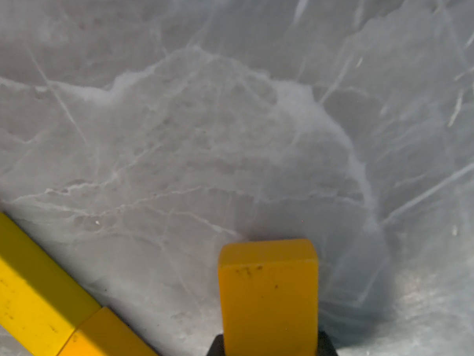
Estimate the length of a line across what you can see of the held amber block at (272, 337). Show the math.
Physical size ~ 2.9 cm
Opposite edges: (223, 341), (317, 334)
Size in the image = sqrt((317 - 223)**2 + (341 - 334)**2) = 94 px
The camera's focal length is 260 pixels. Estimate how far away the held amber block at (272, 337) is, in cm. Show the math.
Depth = focal length * physical size / size in the image = 260 * 2.9 / 94 = 8.0 cm
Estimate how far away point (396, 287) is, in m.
0.09
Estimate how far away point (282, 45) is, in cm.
7.8
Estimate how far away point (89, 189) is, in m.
0.10
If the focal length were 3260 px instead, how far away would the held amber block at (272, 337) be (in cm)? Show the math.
Depth = focal length * physical size / size in the image = 3260 * 2.9 / 94 = 100.6 cm
